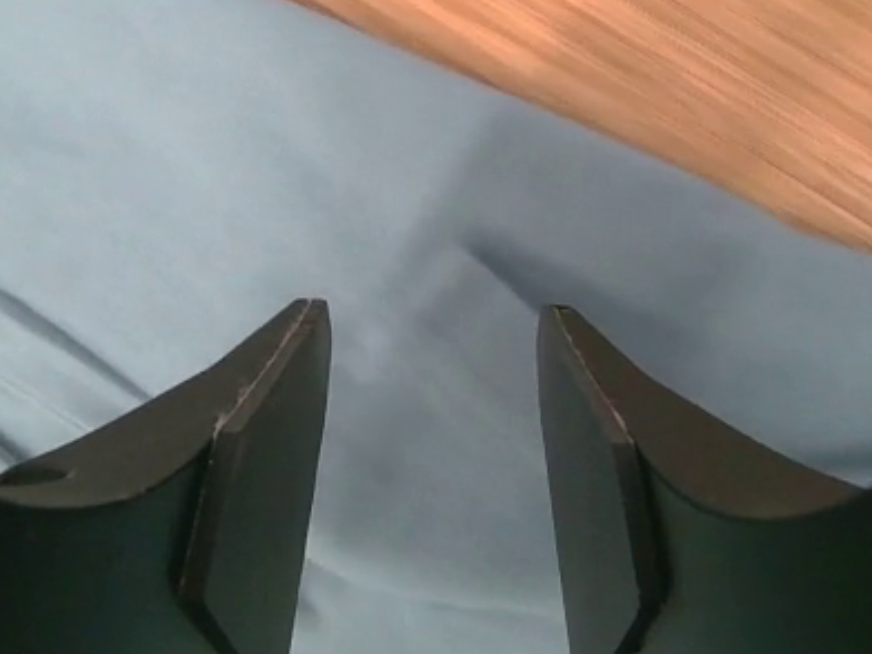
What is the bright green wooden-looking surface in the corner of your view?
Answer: It's orange-brown, not green.
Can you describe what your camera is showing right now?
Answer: I see my two dark gripper fingers over a wrinkled blue-grey cloth, with a brown wood-grain surface showing at the top right.
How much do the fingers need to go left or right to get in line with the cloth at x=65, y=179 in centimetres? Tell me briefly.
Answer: Probably 8.9 centimetres left.
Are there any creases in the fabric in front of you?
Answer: Yes, there are several.
